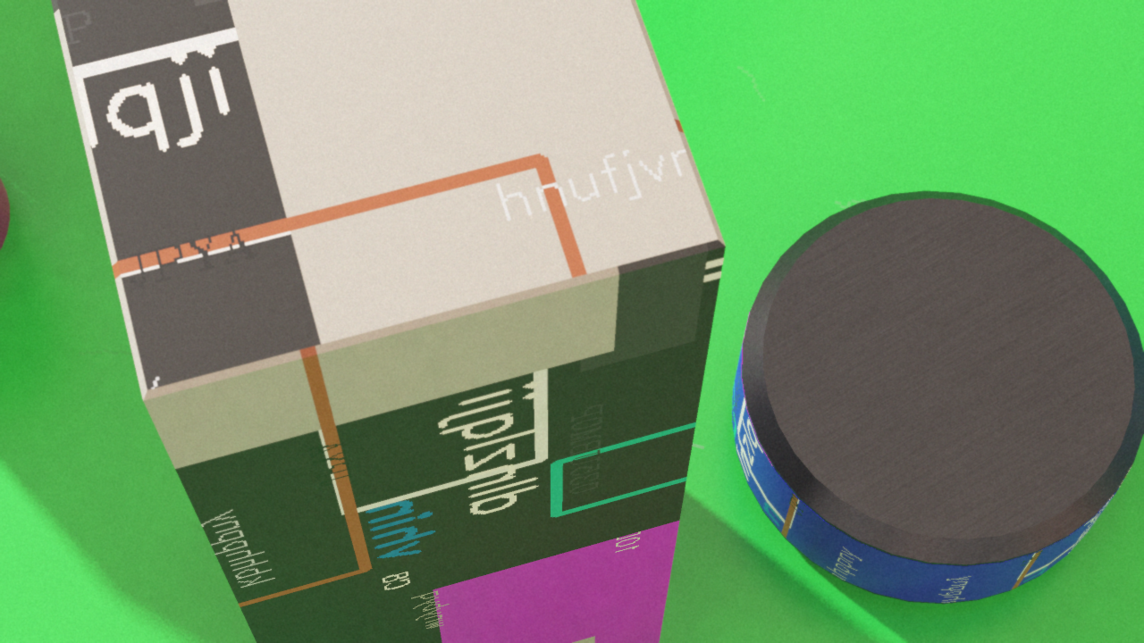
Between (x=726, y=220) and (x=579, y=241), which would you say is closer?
(x=579, y=241)

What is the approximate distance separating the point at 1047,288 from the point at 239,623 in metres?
0.185

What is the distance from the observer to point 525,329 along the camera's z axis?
0.260 meters

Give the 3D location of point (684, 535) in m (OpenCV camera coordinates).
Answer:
(0.024, 0.046, 0.453)

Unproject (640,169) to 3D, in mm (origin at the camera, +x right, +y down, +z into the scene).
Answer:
(8, -19, 259)

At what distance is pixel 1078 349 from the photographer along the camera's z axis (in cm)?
43.4

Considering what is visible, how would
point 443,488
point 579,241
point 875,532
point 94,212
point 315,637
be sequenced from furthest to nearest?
point 94,212
point 875,532
point 315,637
point 443,488
point 579,241

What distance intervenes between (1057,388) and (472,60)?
0.675ft

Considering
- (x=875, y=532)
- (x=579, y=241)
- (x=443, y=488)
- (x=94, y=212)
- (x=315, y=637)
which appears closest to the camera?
(x=579, y=241)

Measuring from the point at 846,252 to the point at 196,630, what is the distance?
0.160m

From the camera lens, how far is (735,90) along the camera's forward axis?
500mm

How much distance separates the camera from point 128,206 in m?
0.256

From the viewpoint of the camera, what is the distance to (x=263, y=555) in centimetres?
30.5

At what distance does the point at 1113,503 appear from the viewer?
18.00 inches

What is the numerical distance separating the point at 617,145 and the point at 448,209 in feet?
0.075

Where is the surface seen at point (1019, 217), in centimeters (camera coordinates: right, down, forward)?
(9.6, -2.2, 44.7)

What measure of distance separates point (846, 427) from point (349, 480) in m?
0.163

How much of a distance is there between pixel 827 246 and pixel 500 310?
20.1 centimetres

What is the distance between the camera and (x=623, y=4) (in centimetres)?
26.9

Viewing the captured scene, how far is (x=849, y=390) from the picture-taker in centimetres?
43.0

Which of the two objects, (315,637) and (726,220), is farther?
(726,220)

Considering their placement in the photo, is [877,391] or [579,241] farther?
[877,391]

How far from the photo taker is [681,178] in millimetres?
258
